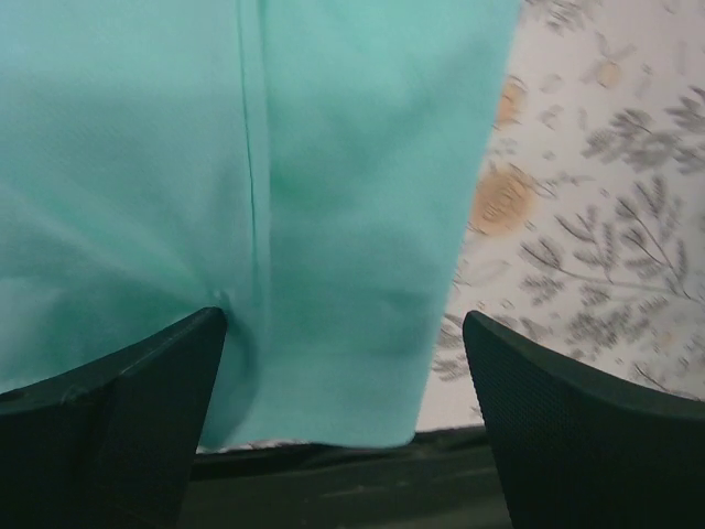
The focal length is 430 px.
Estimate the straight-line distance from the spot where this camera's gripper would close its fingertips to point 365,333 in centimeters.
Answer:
2.7

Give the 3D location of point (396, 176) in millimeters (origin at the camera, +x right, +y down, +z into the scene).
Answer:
(19, -33, 156)

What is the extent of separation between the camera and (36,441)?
2.41 inches

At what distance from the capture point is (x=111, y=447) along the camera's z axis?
3.18 inches

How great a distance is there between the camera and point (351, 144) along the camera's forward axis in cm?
14.7

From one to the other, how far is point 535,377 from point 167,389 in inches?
3.36

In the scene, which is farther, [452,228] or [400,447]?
[400,447]

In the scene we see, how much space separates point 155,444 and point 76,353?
0.210 ft

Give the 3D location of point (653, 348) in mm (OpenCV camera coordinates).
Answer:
(168, 44, 232)

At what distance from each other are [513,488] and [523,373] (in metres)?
0.030

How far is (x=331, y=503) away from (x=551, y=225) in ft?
0.562

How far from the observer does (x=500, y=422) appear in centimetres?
11.3

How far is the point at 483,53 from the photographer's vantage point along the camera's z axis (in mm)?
153

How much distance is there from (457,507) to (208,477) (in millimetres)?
140

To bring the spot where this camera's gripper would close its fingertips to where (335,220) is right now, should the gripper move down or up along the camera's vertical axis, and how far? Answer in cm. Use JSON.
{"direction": "up", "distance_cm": 3.5}

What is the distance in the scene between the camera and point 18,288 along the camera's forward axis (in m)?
0.133

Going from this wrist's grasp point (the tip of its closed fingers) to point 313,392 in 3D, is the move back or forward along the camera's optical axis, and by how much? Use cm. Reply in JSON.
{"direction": "forward", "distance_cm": 2.8}

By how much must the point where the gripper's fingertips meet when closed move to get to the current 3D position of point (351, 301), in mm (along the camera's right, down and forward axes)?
(4, -5, 18)

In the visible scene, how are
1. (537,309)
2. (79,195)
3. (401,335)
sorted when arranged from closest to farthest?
(79,195), (401,335), (537,309)

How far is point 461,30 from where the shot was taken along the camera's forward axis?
14.8cm

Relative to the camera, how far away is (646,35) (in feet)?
0.544

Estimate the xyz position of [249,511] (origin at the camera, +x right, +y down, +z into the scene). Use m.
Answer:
(-0.046, 0.118, 0.207)

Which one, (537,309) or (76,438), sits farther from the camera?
(537,309)

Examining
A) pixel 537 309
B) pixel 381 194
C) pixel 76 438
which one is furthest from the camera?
pixel 537 309

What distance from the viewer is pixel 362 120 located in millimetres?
146

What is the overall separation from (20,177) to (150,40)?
0.055 m

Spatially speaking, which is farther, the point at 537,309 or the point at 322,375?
the point at 537,309
